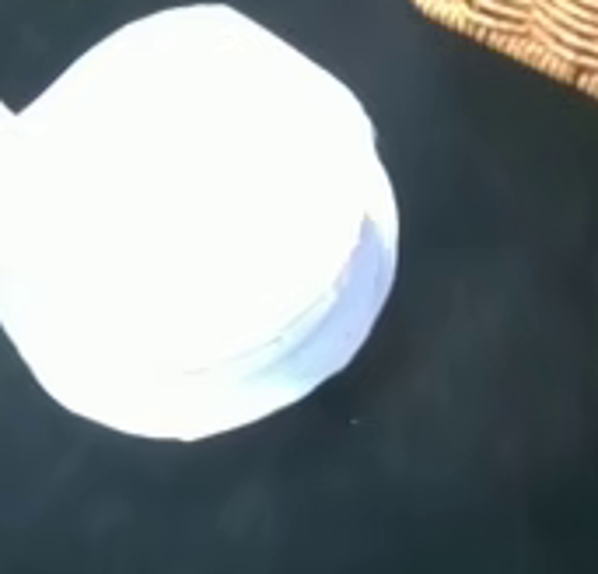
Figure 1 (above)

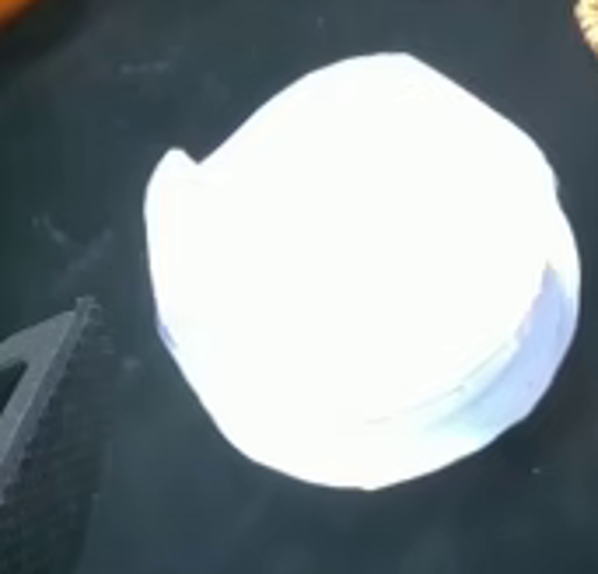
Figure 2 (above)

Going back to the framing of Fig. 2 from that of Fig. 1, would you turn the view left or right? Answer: left
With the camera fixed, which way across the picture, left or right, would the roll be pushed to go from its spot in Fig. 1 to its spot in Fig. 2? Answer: right
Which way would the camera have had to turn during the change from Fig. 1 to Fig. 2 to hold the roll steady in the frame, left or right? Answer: right
